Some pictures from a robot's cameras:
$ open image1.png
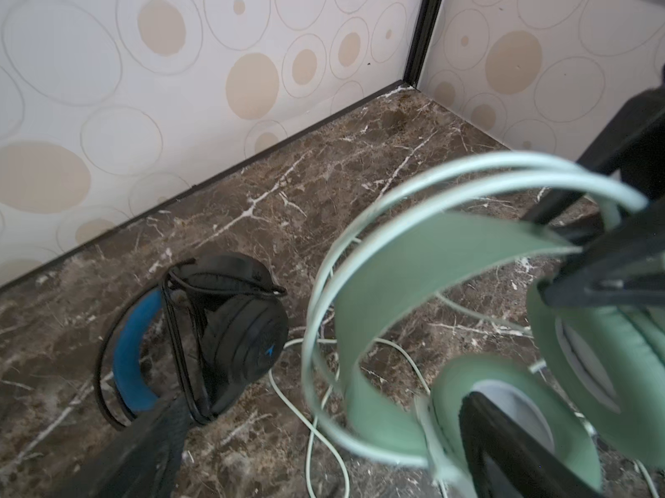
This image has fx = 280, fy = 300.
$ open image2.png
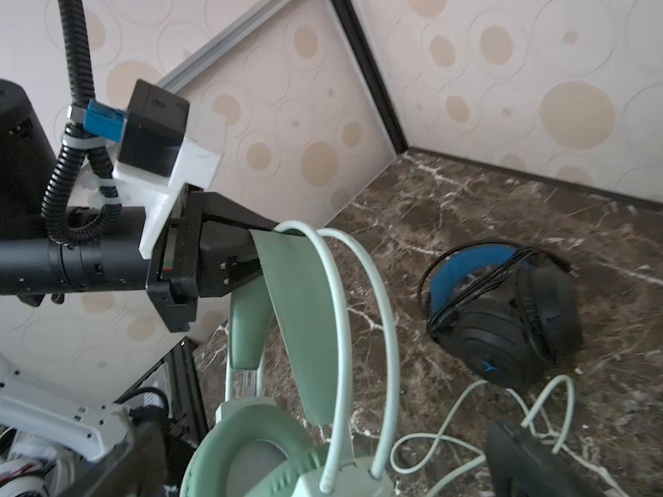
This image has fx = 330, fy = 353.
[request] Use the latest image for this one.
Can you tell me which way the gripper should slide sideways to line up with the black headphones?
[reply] right
